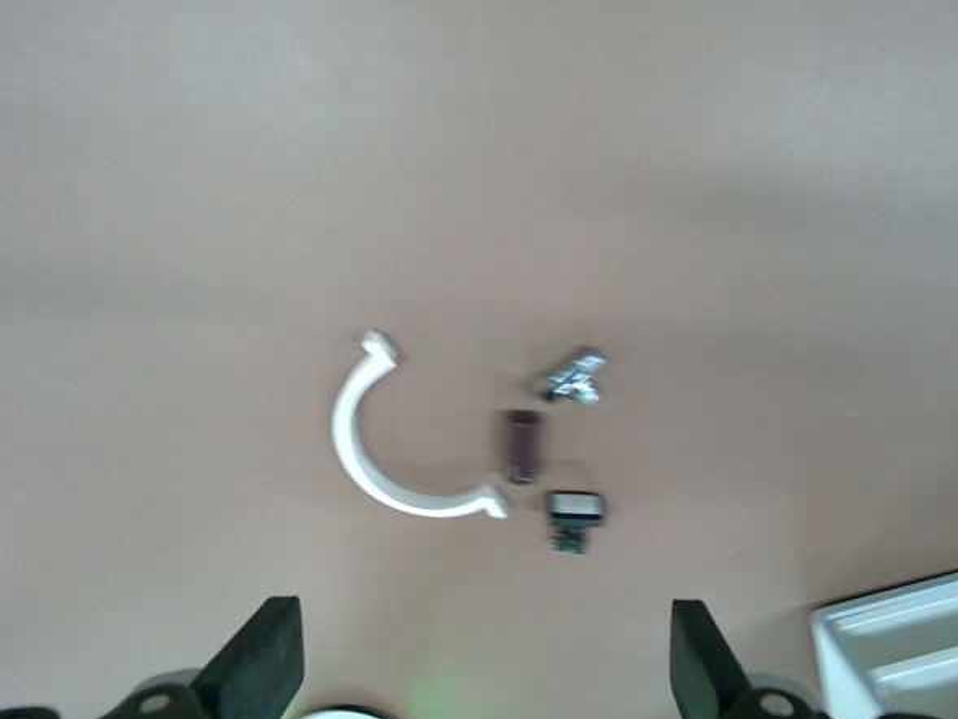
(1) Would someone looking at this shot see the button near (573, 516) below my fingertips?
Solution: no
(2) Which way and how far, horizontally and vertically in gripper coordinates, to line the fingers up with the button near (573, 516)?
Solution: 53 millimeters right, 80 millimeters down
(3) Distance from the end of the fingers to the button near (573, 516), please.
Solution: about 410 millimeters
